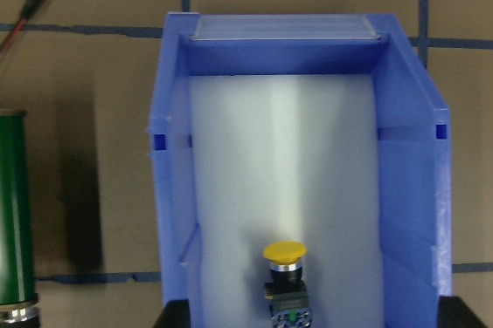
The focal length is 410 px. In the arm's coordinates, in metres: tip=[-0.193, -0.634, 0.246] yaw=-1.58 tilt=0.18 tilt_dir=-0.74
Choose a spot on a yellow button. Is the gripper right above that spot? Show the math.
Yellow button: pixel (286, 252)
Going straight down, the gripper lands at: (266, 228)
Error right in the picture ≈ 0.015 m
Error up in the picture ≈ -0.019 m
Picture right, in the arm's axes = (cos(yaw), sin(yaw)) = (cos(-1.58), sin(-1.58)) = (-0.009, -1.000)
Picture up, in the arm's axes = (-sin(yaw), cos(yaw)) = (1.000, -0.009)
Move = error right * picture right + error up * picture up = 0.015 * (-0.009, -1.000) + (-0.019) * (1.000, -0.009) = (-0.019, -0.015) m
Target = tip + move = (-0.193, -0.634) + (-0.019, -0.015) = (-0.212, -0.649) m
Length of the move = sqrt((-0.019)^2 + (-0.015)^2) = 0.024 m
Lined up (within 0.02 m)? 0.024 >= 0.02, so no
